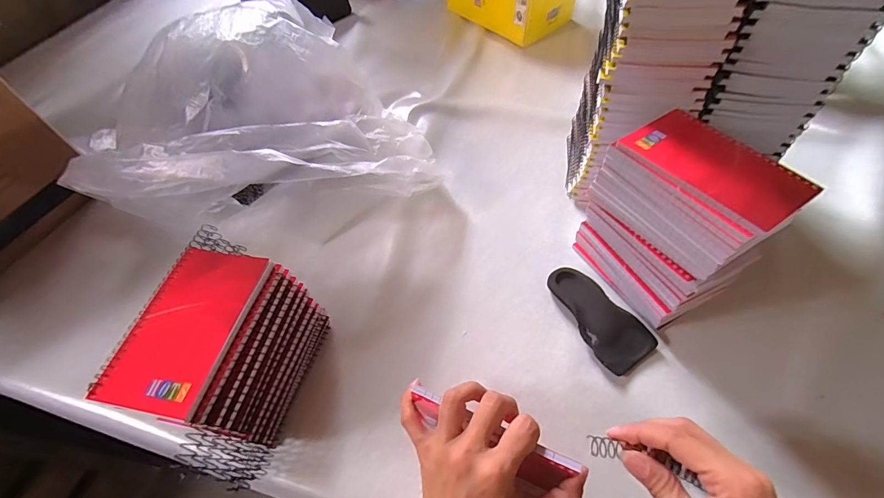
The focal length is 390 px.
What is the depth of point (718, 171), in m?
0.314
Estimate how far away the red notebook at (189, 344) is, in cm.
29.9
